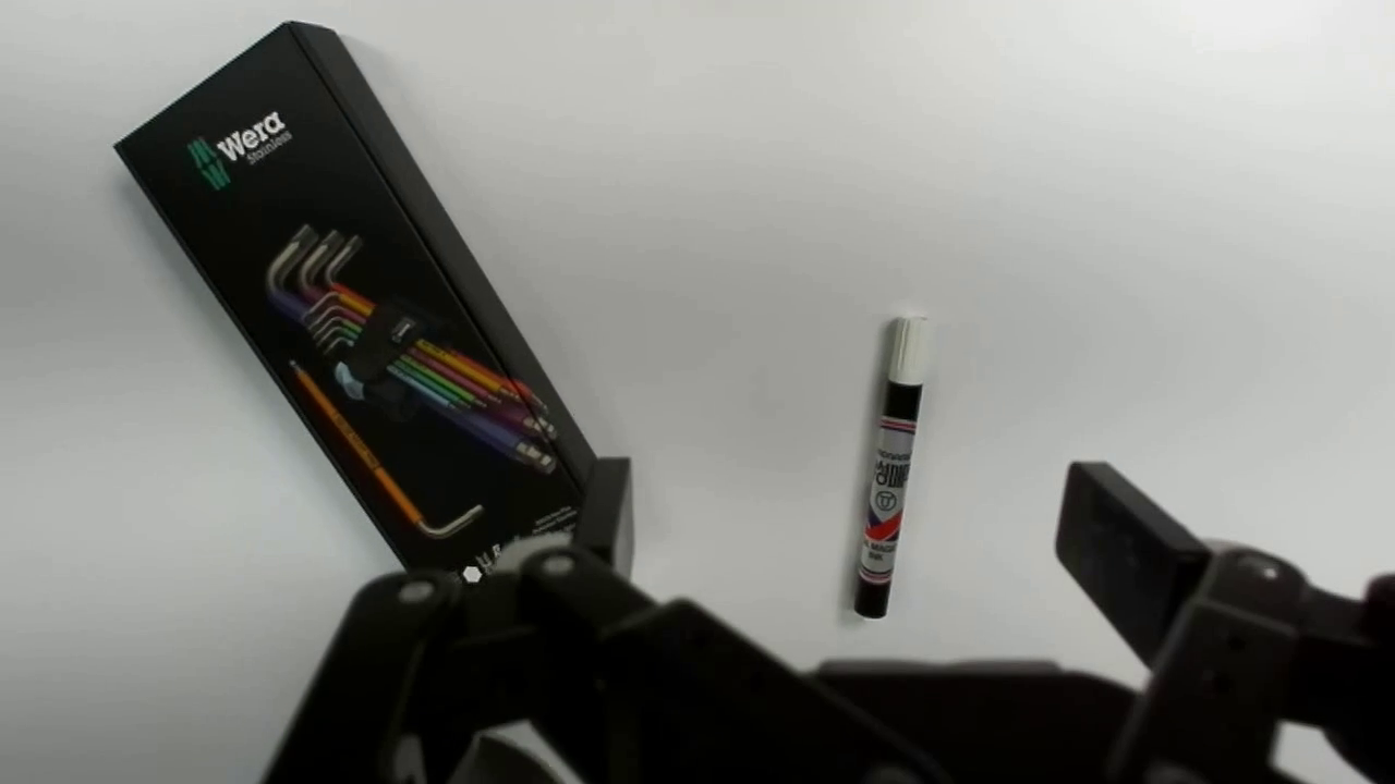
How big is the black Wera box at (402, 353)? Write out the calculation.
True span ≈ 22.3 cm
Edge pixels: (214, 74), (525, 536)
Span in the image = √((525 − 214)² + (536 − 74)²) = 557 px
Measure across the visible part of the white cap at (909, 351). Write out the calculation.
True span ≈ 2.9 cm
Edge pixels: (907, 385), (913, 316)
Span in the image = √((913 − 907)² + (385 − 316)²) = 69 px
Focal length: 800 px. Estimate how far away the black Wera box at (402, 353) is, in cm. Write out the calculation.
Depth = focal length × true span / span in the image = 800 × 22.3 / 557 = 32.0 cm
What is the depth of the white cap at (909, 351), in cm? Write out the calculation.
Depth = focal length × true span / span in the image = 800 × 2.9 / 69 = 33.6 cm
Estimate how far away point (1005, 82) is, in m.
0.319
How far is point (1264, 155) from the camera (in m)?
0.319
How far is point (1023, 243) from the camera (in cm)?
33.5
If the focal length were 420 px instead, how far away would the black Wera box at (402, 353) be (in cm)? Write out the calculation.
Depth = focal length × true span / span in the image = 420 × 22.3 / 557 = 16.8 cm
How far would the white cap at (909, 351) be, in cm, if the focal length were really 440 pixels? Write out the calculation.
Depth = focal length × true span / span in the image = 440 × 2.9 / 69 = 18.5 cm
